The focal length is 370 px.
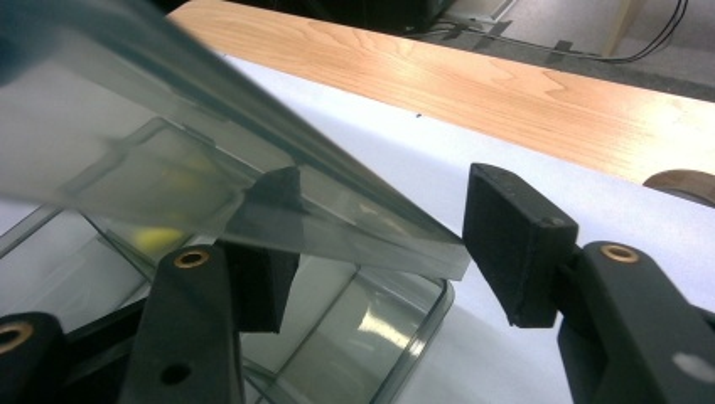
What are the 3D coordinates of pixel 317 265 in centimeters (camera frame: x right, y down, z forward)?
(-1.9, 3.1, 18.4)

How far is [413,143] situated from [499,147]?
0.161 ft

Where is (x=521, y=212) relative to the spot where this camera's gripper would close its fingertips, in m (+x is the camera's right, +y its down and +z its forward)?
(0.027, -0.006, -0.032)

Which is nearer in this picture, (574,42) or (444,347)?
(444,347)

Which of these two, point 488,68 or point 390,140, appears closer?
point 390,140

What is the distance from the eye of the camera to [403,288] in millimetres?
170

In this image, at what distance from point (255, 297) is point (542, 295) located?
6.3cm

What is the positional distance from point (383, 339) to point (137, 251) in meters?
0.132

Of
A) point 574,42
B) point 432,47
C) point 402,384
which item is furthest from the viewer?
point 574,42

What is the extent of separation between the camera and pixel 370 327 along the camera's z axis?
0.162m

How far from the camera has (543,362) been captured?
0.465 ft

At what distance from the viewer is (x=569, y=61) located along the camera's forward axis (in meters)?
1.273

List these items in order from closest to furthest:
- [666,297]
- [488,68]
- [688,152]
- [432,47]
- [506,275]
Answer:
[666,297] < [506,275] < [688,152] < [488,68] < [432,47]

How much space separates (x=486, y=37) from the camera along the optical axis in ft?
4.775

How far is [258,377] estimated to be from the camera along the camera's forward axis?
0.157m

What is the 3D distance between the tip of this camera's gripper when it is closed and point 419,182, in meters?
0.097

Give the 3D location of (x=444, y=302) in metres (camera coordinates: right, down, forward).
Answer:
(0.039, 0.044, 0.162)

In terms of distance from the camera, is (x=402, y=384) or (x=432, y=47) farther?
(x=432, y=47)

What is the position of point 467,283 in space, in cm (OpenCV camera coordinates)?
(5.1, 3.7, 16.7)

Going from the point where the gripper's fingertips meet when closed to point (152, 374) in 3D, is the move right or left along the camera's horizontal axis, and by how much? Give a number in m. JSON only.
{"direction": "left", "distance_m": 0.036}

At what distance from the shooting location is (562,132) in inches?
9.17

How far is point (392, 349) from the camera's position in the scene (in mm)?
155

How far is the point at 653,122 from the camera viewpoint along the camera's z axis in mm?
224

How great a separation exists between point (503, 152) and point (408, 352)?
121 millimetres

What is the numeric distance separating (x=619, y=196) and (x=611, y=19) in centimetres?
159.6

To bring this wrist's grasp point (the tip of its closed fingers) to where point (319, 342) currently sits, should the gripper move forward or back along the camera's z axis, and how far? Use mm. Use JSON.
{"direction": "forward", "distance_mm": 50}

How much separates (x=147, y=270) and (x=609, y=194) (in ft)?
0.779
